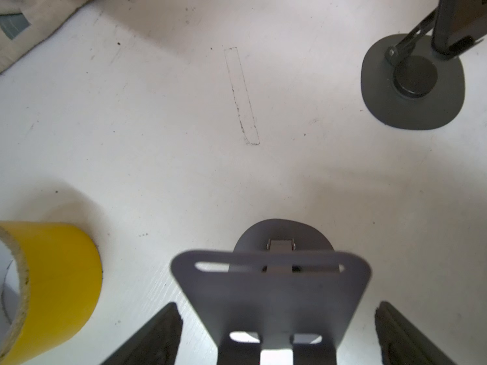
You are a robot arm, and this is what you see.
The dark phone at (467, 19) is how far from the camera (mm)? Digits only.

114

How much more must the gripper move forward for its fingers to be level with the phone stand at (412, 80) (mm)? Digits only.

134

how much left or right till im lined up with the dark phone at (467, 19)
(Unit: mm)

100 to the right

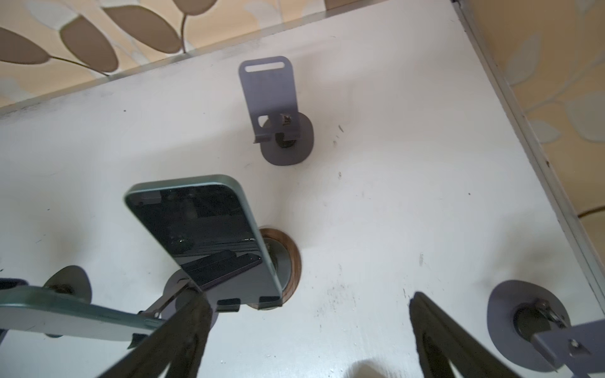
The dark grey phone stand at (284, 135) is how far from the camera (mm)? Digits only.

261

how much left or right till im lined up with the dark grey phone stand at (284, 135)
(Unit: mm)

28 to the left

